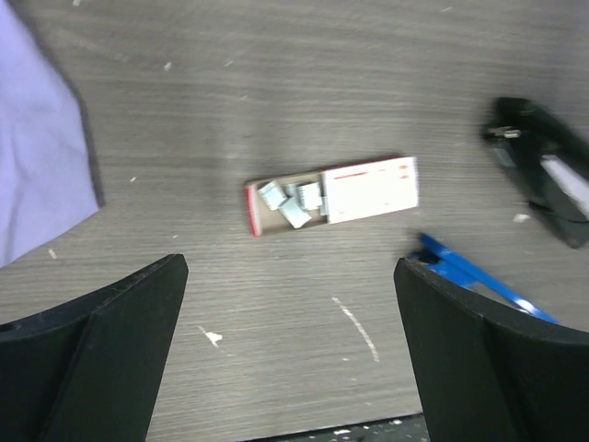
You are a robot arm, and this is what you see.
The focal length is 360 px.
Q: Are my finger tips less than 200 millimeters off from the black stapler near (x=540, y=154)?
(A) No (B) Yes
A: A
Q: Is the blue stapler near (x=436, y=257) left or right of the gripper, and by how much?
(A) right by 115 millimeters (B) left by 115 millimeters
A: A
Q: For alignment with the box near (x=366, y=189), what lateral step should the arm take?
(A) right by 53 millimeters (B) left by 53 millimeters
A: A
Q: Along the approach axis only, how far from the fingertips to the box?
(A) 45 millimeters (B) 100 millimeters (C) 67 millimeters
A: B
Q: Would you say the pale lilac cloth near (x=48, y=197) is less than 70 millimeters from the gripper's fingertips?
(A) Yes (B) No
A: B
